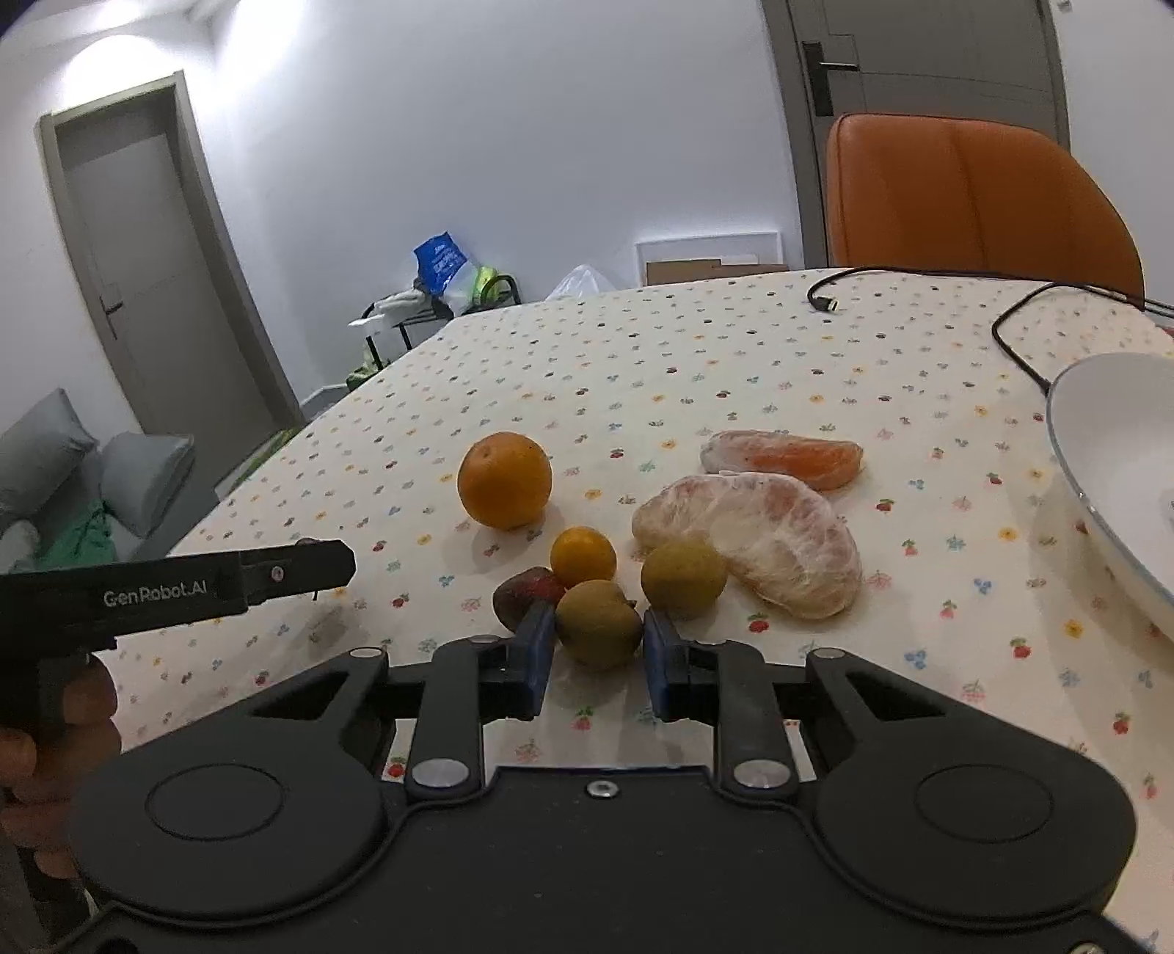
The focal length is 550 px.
[request] How far does the camera sit from the brownish-green oval fruit at (682,574), in m?
[reply] 0.171 meters.
[request] Test: the small orange fruit at (503,478) width greater than 0.017 meters?
[reply] Yes.
